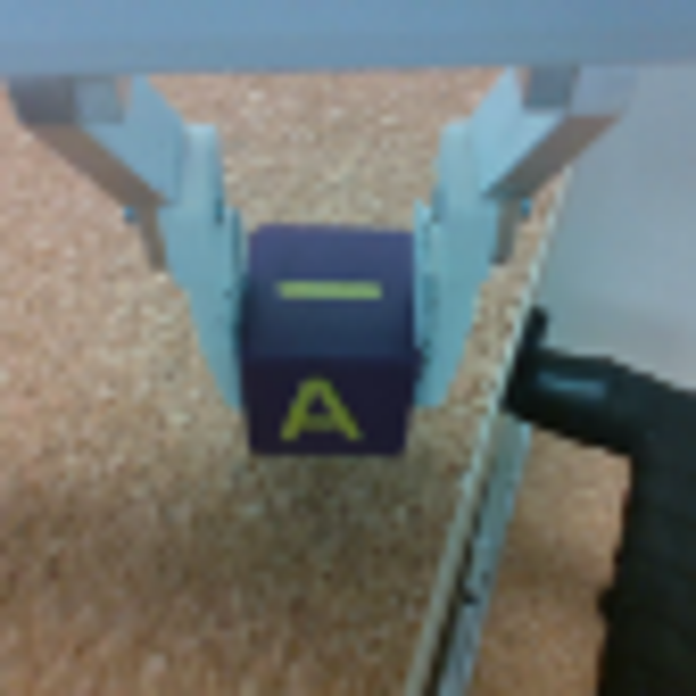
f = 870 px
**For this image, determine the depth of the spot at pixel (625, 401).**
The camera is 31.7 cm from the spot at pixel (625, 401).

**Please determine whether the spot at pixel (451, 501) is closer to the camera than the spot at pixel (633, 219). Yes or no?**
Yes

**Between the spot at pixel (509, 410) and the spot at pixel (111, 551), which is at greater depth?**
The spot at pixel (509, 410) lies farther out.

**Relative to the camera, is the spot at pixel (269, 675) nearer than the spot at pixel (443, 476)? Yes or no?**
Yes

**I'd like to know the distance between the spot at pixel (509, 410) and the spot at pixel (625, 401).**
Somewhere around 4.4 cm.

